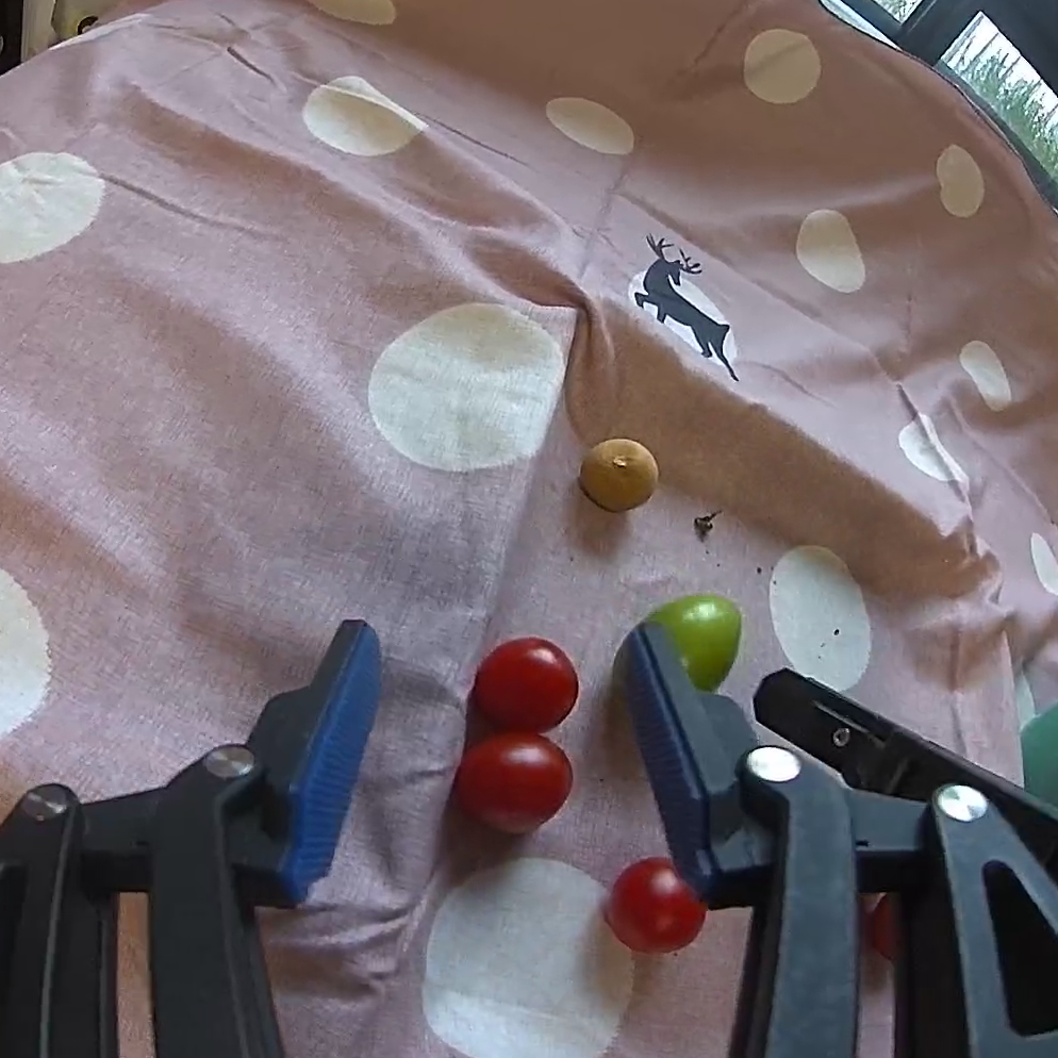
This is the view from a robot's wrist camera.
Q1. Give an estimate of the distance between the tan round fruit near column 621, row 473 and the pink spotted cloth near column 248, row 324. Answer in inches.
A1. ~5.5 in.

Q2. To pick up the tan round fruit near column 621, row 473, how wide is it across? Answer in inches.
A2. ~1.0 in.

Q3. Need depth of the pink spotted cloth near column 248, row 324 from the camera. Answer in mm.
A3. ~205 mm.

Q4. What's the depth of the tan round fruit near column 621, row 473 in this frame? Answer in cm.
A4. ~22.7 cm.

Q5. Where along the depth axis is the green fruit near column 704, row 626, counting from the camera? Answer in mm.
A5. ~194 mm.

